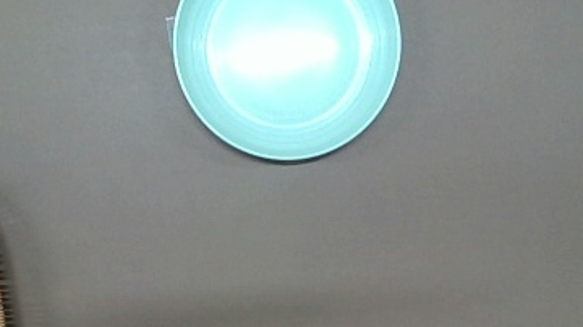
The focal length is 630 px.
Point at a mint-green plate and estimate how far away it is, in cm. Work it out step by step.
Pixel: (287, 28)
Opposite edges: (172, 42), (400, 42)
Apparent size = 400 - 172 = 228 px
True size ~ 19.8 cm
Distance = focal length * true size / apparent size = 630 * 19.8 / 228 = 54.7 cm
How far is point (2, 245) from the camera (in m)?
0.584
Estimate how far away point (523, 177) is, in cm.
58.2
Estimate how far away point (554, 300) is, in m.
0.597
